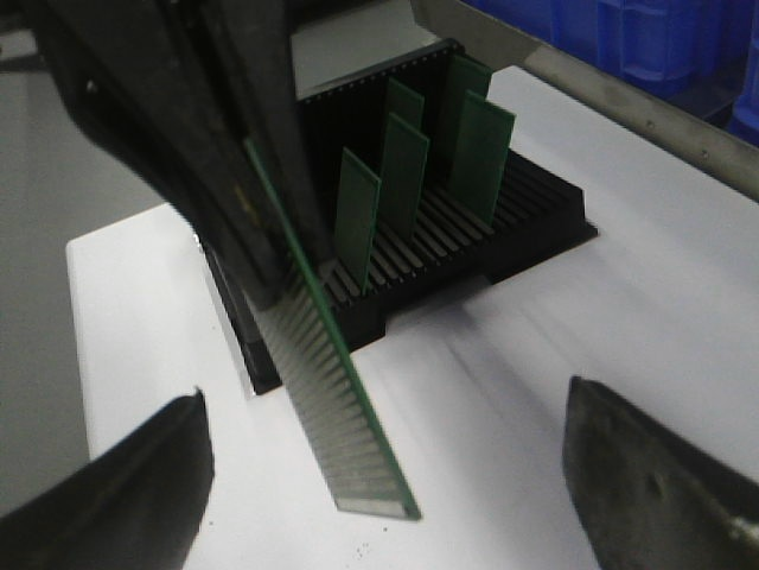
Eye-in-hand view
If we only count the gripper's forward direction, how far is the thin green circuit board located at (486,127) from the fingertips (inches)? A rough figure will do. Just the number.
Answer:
12
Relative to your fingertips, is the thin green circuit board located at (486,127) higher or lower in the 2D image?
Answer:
higher
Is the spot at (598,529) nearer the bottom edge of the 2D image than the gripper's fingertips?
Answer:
yes
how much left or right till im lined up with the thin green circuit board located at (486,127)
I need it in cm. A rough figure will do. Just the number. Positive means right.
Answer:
7
